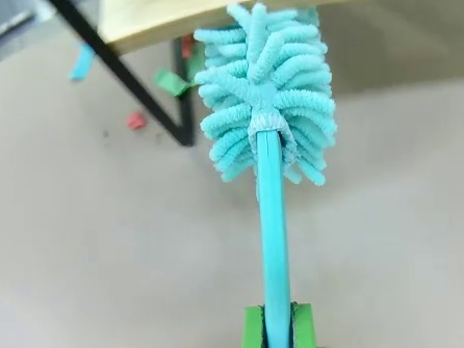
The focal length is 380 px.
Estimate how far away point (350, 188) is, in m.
0.304
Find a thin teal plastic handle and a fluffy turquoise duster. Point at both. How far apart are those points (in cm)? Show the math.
Thin teal plastic handle: at (267, 140), depth ~ 14.3 cm
Fluffy turquoise duster: at (265, 78), depth ~ 14.4 cm
Offset across the image ~ 2.6 cm
Depth offset = 14.4 - 14.3 = 0.1 cm
Distance = sqrt(offset across the image**2 + depth offset**2) = sqrt(2.6**2 + 0.1**2) = 2.6 cm
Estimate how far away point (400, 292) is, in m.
0.286
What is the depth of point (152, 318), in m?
0.312
